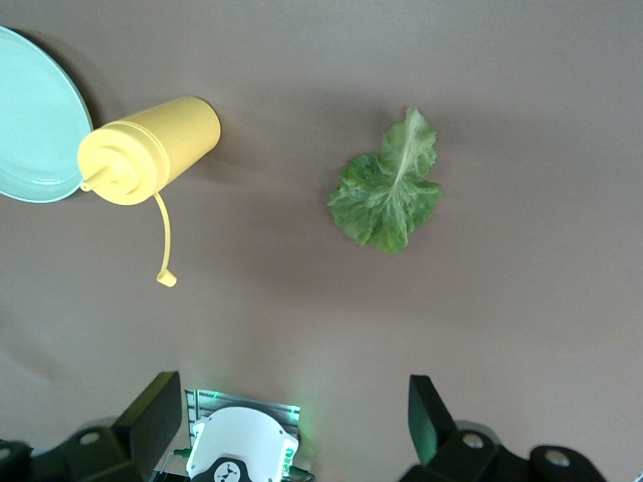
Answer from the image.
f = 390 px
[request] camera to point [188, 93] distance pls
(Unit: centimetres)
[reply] 42.7 cm
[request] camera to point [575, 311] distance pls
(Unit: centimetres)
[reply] 50.7 cm
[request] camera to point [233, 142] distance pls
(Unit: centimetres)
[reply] 44.8 cm
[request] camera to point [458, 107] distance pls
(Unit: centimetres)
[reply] 40.4 cm
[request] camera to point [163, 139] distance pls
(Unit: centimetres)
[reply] 31.8 cm
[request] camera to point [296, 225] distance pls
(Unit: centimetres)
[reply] 49.1 cm
